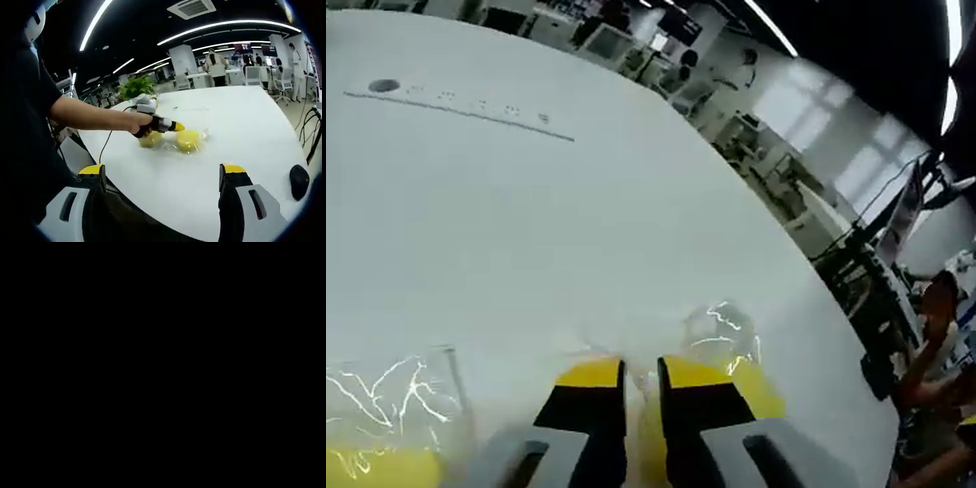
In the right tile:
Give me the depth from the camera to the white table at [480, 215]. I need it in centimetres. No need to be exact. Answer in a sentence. The distance from the camera to the white table at [480, 215] is 16cm.
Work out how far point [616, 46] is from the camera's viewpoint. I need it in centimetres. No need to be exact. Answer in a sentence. Relative to the camera, point [616, 46] sits at a depth of 200cm.
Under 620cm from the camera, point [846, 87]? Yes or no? Yes
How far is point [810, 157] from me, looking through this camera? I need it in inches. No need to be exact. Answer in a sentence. From where the picture was taken, point [810, 157] is about 155in away.
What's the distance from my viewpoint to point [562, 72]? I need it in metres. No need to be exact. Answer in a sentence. Along the camera's viewing axis, point [562, 72] is 0.49m out.
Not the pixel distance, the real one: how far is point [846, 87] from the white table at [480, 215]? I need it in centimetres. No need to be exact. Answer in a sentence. Measured in 3D, the distance from point [846, 87] to the white table at [480, 215] is 539cm.
